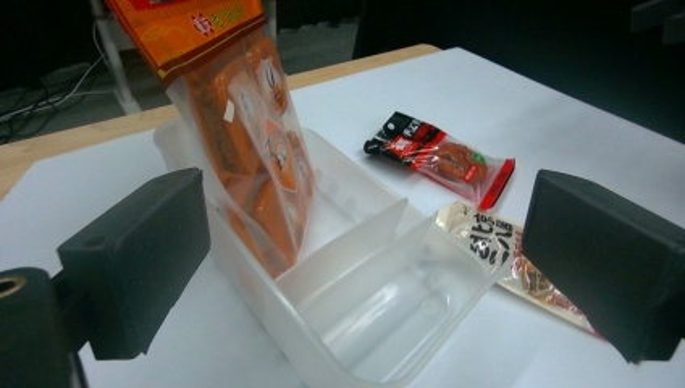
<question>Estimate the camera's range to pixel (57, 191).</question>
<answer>32.1 cm</answer>
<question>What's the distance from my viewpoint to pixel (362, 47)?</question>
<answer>165.7 cm</answer>
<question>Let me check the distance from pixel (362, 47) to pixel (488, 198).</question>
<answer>147.2 cm</answer>
